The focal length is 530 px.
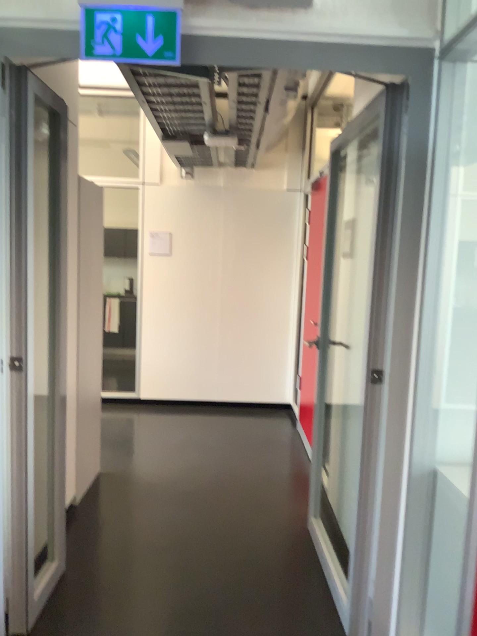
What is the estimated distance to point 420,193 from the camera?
5.76ft

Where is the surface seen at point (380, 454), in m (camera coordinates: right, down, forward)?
(0.51, 0.50, 1.91)

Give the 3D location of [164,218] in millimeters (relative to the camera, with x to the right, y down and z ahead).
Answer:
(-713, -920, 4988)

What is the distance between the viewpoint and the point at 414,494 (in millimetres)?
1876

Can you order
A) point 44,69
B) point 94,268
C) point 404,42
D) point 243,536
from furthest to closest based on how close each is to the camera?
point 94,268
point 243,536
point 44,69
point 404,42

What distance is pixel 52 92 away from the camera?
2.03 metres

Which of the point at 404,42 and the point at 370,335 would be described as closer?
the point at 404,42

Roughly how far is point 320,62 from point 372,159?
2.49 feet

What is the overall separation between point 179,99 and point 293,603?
94.9 inches

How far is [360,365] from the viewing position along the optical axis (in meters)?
2.30

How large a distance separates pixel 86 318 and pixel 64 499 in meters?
1.09

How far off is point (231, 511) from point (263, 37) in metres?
2.48

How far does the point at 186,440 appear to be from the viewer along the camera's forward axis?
4.28 m

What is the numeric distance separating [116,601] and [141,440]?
1995 millimetres

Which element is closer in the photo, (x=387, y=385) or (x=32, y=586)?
(x=387, y=385)

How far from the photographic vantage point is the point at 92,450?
3.45 m

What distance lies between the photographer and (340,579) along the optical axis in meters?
2.30

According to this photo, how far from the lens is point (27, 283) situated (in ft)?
6.26

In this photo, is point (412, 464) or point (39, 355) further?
point (39, 355)

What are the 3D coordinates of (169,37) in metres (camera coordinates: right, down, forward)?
(-0.22, -0.87, 1.65)

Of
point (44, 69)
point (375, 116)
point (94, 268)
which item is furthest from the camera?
point (94, 268)

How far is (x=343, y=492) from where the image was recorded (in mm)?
2486

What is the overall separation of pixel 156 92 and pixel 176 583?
7.44ft
